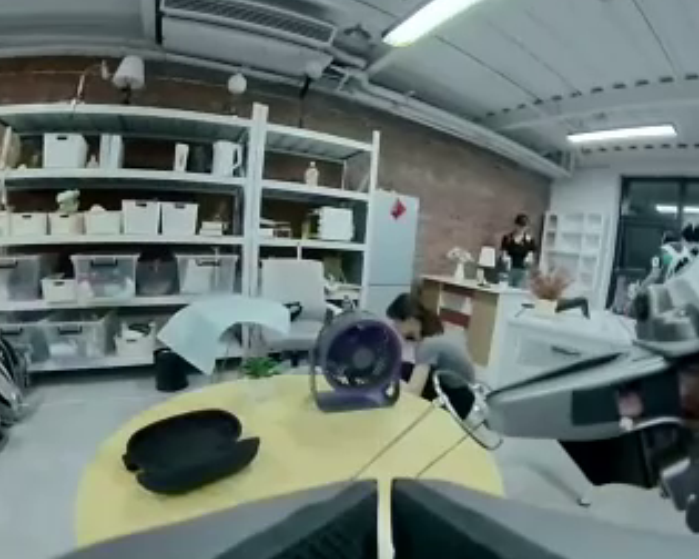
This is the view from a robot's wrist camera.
Is the spot at (613,189) nearer the camera than the spot at (345,442) is? True or false?
Answer: False
i need the depth for the spot at (489,120)
In meters, please.
Answer: 3.90m
In this image, which is closer: the spot at (533,163) or the spot at (262,214)?
Answer: The spot at (262,214)
Estimate the camera's range to the spot at (629,227). In meters, please.
Answer: 3.90m
Depth estimate for the spot at (682,373), please. In meters, please.
Answer: 0.11m
Estimate how far the spot at (533,163) lies from the spot at (682,373) in the physical scene. In meters, please.
Answer: 5.05m
